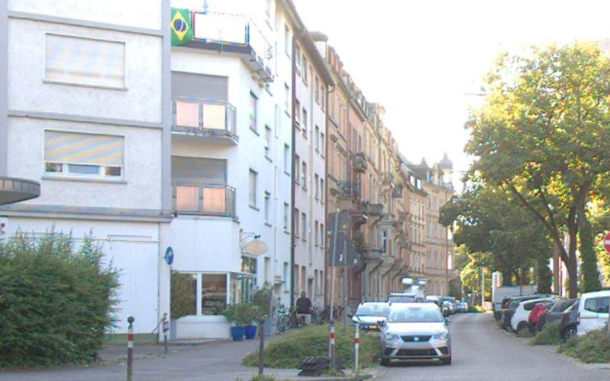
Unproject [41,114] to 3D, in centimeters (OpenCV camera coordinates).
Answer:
(-819, -222, 4144)

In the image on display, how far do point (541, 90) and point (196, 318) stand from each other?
16390 mm

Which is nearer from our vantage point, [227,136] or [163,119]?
[163,119]

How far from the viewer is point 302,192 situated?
6928 centimetres

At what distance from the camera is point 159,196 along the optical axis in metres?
42.9

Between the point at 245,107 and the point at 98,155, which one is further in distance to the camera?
the point at 245,107

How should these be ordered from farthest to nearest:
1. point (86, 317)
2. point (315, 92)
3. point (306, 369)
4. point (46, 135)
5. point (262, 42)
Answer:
point (315, 92), point (262, 42), point (46, 135), point (86, 317), point (306, 369)

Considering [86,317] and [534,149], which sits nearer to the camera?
[86,317]

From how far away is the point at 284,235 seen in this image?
201ft

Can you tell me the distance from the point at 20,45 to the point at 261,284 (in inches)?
632

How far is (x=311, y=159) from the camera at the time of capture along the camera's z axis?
243 feet

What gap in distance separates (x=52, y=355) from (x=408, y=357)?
8277 mm

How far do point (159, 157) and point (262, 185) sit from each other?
37.4ft

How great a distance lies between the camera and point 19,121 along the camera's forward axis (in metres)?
41.1

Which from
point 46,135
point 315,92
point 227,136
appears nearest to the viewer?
point 46,135

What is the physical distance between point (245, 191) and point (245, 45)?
538cm

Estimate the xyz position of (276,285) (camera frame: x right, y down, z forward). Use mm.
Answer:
(-1317, 4273, 59933)

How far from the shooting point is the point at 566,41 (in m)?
50.5

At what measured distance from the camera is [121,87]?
4277cm

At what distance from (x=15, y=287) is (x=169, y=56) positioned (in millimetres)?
19024

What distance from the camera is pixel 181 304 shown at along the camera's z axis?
43443 millimetres

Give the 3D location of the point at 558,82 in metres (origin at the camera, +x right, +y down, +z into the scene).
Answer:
(10.18, -4.18, 50.15)

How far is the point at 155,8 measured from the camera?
43436 millimetres
